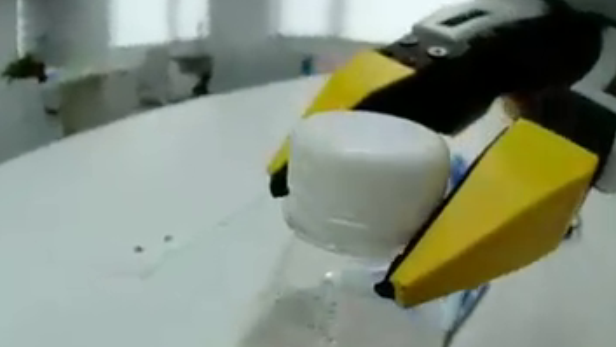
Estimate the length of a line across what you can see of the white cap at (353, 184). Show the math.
Physical span: about 3.1 cm
Endpoints: (288, 175), (442, 197)
Span in pixels = sqrt((442 - 288)^2 + (197 - 175)^2) = 156 px
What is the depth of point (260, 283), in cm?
31.0
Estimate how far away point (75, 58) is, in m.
3.81
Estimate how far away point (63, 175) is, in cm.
51.5
